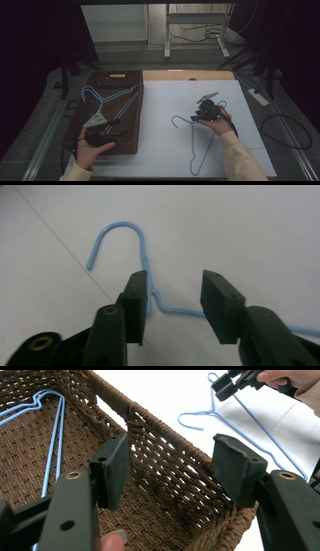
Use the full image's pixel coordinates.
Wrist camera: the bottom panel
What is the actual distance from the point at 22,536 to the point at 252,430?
412 mm

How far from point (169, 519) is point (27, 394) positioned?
33.1 cm

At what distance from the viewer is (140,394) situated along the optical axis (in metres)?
0.385

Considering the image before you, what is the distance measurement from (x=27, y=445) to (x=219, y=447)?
11.10 inches

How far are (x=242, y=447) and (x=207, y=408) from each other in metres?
0.331

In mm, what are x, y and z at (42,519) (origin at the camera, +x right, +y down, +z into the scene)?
(-47, 24, 65)

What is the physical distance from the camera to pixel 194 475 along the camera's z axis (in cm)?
15.1

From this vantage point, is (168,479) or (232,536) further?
(168,479)

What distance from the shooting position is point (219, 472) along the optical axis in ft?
0.347

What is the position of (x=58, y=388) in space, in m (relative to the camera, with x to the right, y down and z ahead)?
(-0.199, -0.142, 0.319)

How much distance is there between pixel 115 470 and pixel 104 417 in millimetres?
170

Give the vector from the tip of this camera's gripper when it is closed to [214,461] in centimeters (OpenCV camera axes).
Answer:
(3.3, 0.5, 0.6)

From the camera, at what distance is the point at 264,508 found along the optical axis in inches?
2.96

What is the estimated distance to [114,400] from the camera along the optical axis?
0.190 metres

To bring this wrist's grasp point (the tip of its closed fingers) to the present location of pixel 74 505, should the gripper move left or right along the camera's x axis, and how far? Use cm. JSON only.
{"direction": "left", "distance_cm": 3.6}

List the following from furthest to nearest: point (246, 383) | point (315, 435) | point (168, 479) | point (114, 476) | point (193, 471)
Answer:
point (315, 435) > point (246, 383) > point (168, 479) > point (193, 471) > point (114, 476)

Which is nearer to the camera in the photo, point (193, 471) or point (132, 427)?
point (193, 471)

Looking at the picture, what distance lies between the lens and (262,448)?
0.333 m

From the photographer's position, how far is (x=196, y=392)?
43.2 centimetres

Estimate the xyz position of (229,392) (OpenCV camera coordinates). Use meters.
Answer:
(0.142, -0.138, 0.331)

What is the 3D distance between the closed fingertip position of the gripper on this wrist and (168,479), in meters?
0.078

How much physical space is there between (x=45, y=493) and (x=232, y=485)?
222 millimetres

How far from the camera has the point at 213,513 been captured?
0.499 ft

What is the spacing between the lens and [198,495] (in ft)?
0.518

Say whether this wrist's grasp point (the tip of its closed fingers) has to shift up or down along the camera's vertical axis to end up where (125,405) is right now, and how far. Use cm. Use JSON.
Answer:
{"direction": "up", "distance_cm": 5.6}

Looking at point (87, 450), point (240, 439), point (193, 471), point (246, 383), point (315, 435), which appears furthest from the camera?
point (315, 435)

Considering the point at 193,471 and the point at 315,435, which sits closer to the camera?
the point at 193,471
